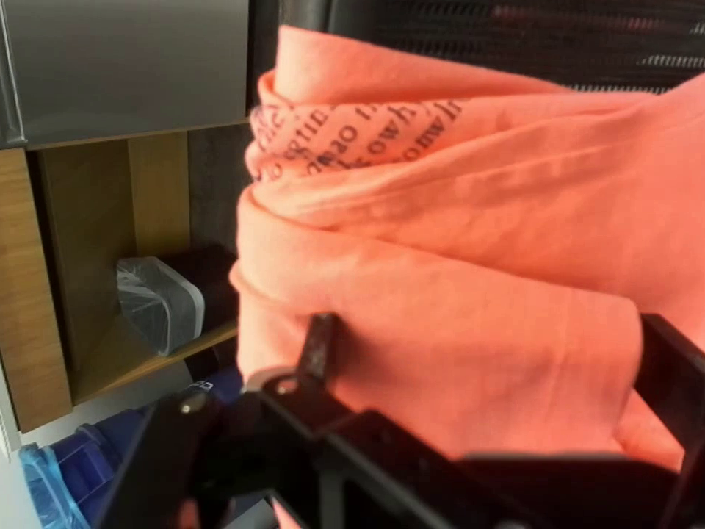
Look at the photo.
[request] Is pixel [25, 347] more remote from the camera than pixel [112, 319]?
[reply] nope
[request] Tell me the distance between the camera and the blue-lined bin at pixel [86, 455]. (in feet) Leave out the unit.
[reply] 4.9
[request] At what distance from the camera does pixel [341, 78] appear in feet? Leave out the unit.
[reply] 0.4
